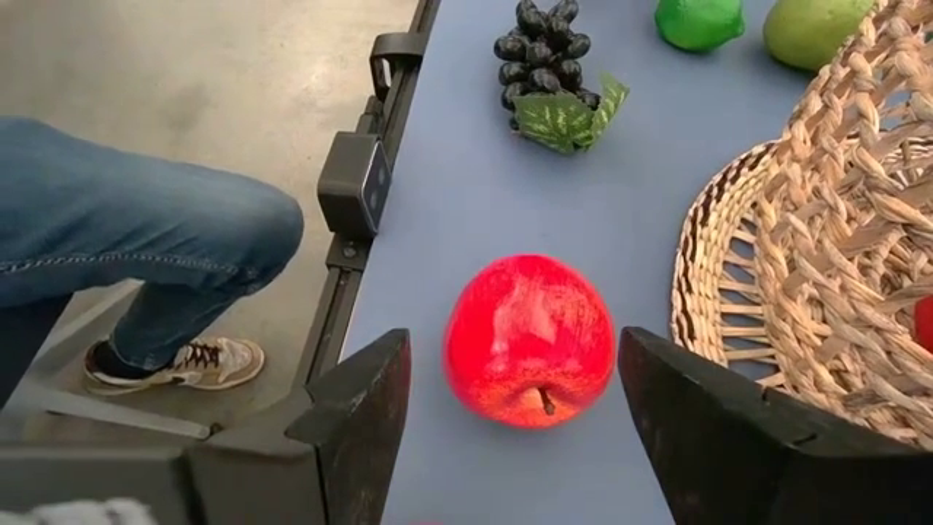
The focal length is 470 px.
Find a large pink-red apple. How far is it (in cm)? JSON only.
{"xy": [529, 341], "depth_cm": 19.1}
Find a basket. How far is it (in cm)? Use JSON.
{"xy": [805, 264], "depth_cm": 19.2}
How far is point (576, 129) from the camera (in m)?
0.299
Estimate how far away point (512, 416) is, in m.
0.209
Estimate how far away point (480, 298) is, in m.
0.208
